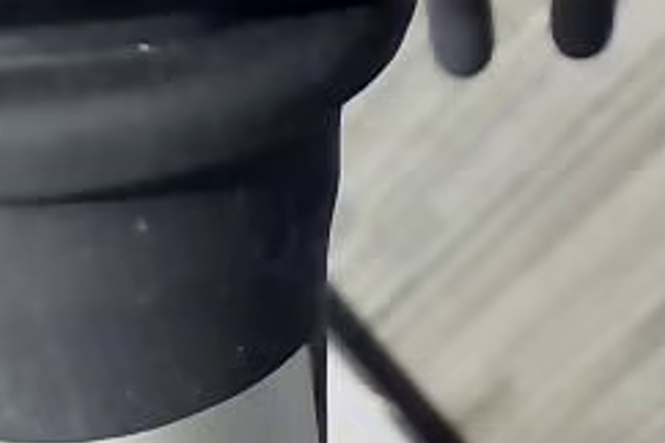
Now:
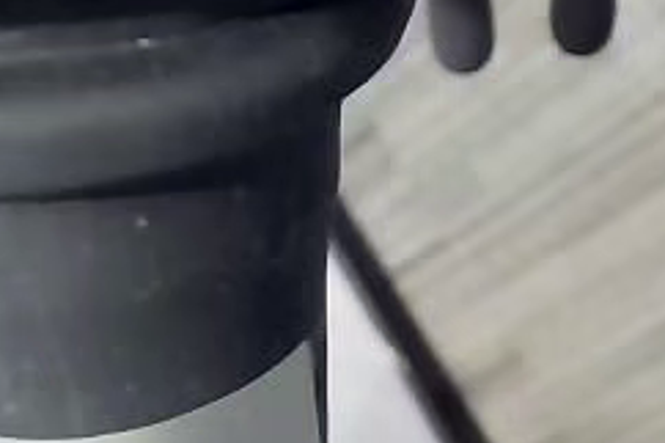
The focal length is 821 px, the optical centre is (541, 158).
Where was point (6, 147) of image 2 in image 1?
on the gripper
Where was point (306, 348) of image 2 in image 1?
on the gripper
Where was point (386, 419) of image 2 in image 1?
out of view
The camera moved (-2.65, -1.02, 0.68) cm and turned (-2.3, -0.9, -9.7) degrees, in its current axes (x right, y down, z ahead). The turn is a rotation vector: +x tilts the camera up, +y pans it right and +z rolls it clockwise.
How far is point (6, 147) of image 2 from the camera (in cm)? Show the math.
Same point in image 1: it moves with the camera, so can't triangulate
Depth ~ 5.0 cm
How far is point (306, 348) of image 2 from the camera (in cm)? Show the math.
Same point in image 1: it moves with the camera, so can't triangulate
Depth ~ 7.1 cm
